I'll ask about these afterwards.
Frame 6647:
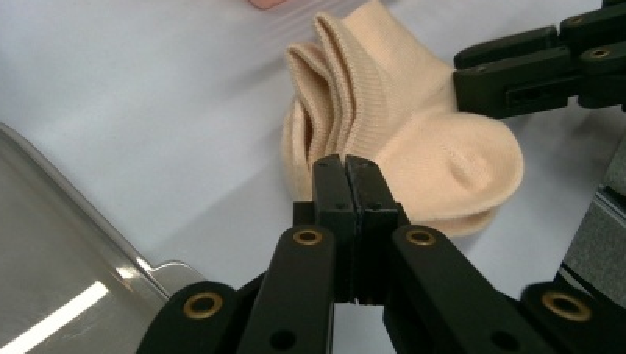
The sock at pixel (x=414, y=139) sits 12 centimetres from the camera.
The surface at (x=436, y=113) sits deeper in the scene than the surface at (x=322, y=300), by 8 centimetres.
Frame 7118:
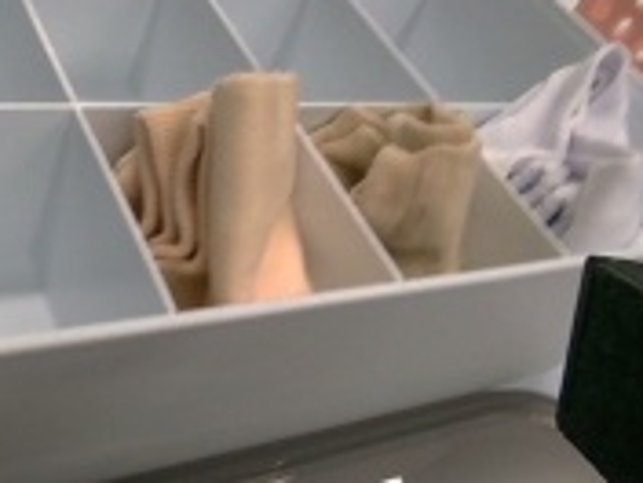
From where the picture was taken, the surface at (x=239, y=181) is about 18 centimetres away.
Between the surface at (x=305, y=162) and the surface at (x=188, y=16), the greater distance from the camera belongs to the surface at (x=188, y=16).
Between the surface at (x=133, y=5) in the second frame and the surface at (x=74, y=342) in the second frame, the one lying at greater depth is the surface at (x=133, y=5) in the second frame.
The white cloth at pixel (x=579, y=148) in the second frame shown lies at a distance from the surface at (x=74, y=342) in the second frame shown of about 19 centimetres.
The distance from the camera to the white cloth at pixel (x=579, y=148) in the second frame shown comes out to 26 centimetres.
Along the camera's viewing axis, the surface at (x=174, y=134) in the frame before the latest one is 13 centimetres out.
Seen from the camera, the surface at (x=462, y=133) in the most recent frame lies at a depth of 21 centimetres.
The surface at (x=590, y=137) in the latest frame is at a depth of 27 centimetres.
